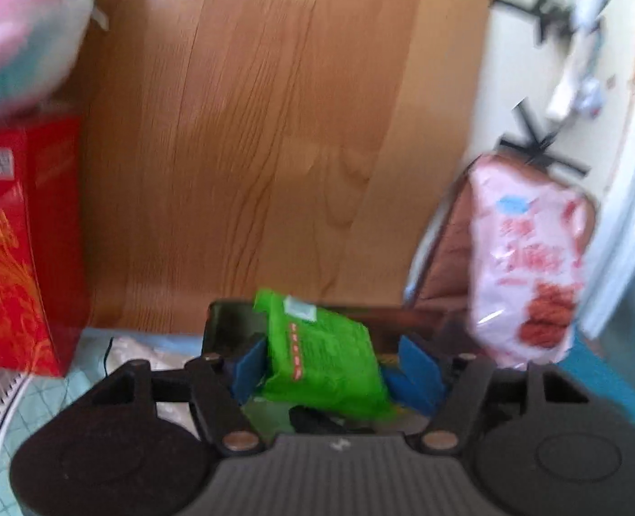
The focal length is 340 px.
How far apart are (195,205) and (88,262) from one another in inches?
4.95

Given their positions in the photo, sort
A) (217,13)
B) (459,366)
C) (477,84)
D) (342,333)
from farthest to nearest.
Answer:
(477,84) → (217,13) → (342,333) → (459,366)

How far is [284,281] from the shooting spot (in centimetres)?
35.8

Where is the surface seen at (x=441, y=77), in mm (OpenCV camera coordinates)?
(111, -168, 263)

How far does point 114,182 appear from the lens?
0.821 ft

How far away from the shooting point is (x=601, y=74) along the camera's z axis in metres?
0.321

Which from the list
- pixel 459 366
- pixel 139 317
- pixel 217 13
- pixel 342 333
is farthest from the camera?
pixel 139 317

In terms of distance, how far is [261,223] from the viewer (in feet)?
1.024

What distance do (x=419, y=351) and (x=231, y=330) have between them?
141mm

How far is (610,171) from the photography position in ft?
1.370

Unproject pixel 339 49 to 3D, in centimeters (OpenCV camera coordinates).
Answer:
(1.5, -17.2, 23.8)

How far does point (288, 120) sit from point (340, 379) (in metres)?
0.210

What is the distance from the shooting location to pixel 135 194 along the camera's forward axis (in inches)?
10.30

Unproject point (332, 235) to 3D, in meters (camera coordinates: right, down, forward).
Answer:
(0.015, -0.023, 0.339)

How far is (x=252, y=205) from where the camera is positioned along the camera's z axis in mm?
298

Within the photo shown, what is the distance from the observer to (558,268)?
1.013ft

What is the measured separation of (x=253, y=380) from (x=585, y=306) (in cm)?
64.7

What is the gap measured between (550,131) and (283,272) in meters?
0.386

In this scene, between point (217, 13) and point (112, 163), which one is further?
point (112, 163)

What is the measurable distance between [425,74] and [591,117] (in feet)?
0.779

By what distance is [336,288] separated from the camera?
38.3 centimetres

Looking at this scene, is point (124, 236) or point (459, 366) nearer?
point (459, 366)

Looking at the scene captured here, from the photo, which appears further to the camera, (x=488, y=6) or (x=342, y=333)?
(x=488, y=6)
